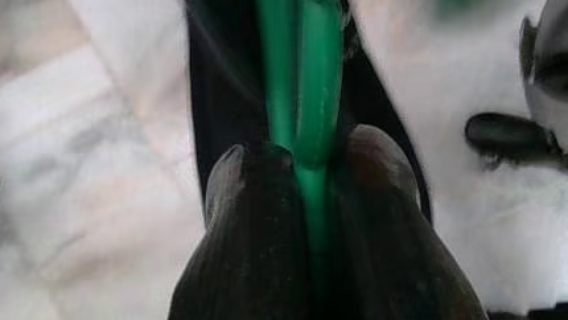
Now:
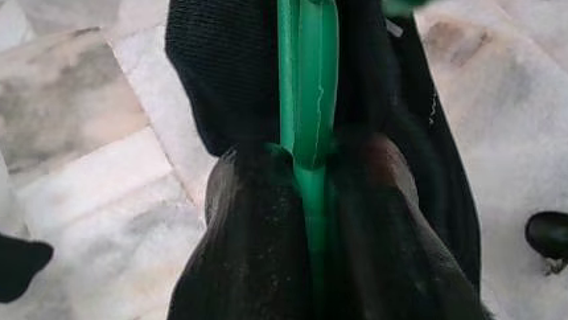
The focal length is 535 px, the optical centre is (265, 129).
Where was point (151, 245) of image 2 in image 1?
[95, 161]
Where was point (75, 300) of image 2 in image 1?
[19, 221]
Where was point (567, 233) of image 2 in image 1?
[503, 131]
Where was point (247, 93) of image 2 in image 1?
moved
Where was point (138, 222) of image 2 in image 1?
[80, 140]
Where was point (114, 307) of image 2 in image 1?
[59, 225]
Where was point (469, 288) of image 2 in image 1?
on the gripper
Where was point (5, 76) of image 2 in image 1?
out of view
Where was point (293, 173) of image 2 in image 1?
on the gripper
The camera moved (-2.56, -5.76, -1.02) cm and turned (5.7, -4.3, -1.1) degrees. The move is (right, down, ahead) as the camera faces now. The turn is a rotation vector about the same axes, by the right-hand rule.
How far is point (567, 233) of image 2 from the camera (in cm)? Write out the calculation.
Same point in image 1: (503, 131)
Lens distortion: small
With the camera's turn undone = (503, 131) rotated by (-5.7, 4.3, 1.1) degrees = (554, 191)
Disparity in y = 191 − 233 = -42 px
Pixels from centre = 191 − 129 = 62 px
Depth = (focal length × move down − pixels from centre × move ahead) ÷ disparity = (535 × (-5.76) − 62 × (-1.02)) ÷ (-42) = (-3081.6 − (-63.24)) ÷ (-42) = -3018.36 ÷ (-42) = 71.9 cm
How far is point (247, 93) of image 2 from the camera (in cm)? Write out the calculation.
Same point in image 1: it moved, so can't triangulate
Estimated depth ≈ 12.7 cm
